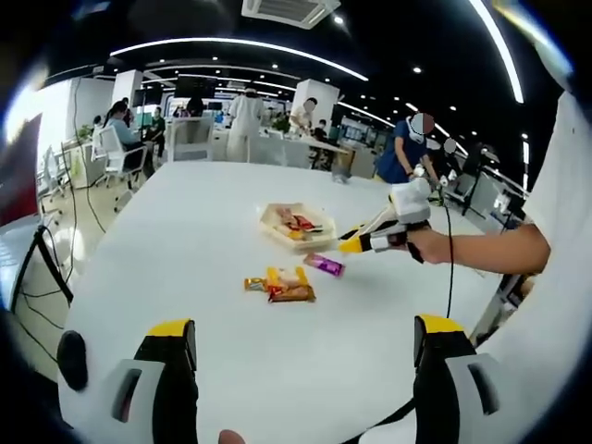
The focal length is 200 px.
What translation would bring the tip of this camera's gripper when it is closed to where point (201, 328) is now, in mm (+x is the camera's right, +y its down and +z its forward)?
(-145, 97, 111)

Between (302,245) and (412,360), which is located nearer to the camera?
(412,360)

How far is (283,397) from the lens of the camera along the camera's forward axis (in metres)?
0.179

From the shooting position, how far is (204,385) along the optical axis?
165 millimetres

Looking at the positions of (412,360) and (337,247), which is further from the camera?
(337,247)

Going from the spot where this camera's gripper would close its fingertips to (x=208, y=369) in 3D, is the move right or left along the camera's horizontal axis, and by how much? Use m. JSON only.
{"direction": "left", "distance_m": 0.118}

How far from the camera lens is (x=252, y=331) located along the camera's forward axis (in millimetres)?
257

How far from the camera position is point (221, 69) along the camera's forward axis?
4262 mm

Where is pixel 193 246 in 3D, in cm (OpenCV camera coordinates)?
(-23.4, 3.9, 38.3)

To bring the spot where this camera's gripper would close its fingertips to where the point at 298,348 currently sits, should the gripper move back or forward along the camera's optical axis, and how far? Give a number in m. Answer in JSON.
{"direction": "forward", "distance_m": 0.125}

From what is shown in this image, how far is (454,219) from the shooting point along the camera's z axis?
1182 millimetres

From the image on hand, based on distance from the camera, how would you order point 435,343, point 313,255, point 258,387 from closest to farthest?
point 435,343 < point 258,387 < point 313,255

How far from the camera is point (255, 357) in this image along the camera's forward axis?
223 millimetres

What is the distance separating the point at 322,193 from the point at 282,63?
5250 millimetres

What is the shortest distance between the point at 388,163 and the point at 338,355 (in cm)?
164.3

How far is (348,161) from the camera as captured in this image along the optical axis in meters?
4.259

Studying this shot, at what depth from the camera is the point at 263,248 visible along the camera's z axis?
43.7cm

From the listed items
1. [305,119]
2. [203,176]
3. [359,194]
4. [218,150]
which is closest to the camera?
[203,176]

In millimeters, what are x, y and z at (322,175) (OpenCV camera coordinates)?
(128, -323, 1151)

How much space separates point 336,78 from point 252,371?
237.37 inches

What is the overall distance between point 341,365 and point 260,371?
0.384 ft

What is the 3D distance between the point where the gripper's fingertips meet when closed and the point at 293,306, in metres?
0.209

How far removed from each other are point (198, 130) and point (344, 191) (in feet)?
5.160

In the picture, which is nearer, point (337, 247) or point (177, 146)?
point (337, 247)

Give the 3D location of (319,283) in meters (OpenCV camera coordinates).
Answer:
(0.037, 0.108, 0.379)

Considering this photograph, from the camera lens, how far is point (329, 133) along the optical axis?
3.850 metres

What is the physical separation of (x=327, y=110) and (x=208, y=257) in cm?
597.4
